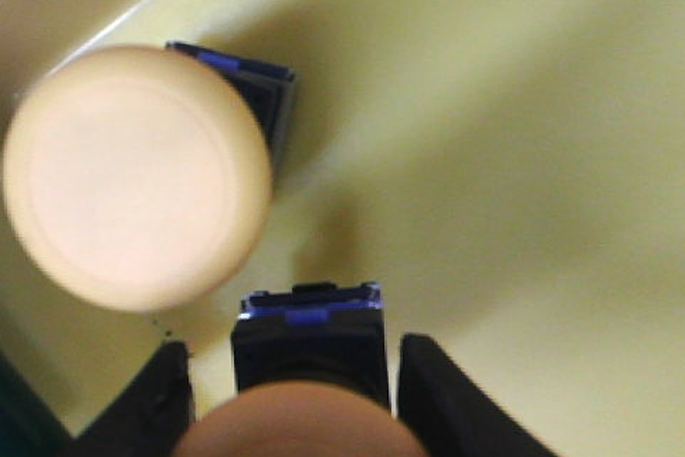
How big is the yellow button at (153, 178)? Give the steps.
Physical size ≈ 3.9 cm
Edge pixels: (2, 178), (270, 178)
Apparent size = 270 − 2 = 268 px
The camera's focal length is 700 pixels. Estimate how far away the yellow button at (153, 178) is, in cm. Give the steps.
Distance from the camera = focal length × physical size ÷ apparent size = 700 × 3.9 ÷ 268 = 10.2 cm
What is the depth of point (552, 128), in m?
0.17
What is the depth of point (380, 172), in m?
0.17
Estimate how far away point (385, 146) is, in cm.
17.2
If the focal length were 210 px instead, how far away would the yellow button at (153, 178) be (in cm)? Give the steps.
Distance from the camera = focal length × physical size ÷ apparent size = 210 × 3.9 ÷ 268 = 3.1 cm
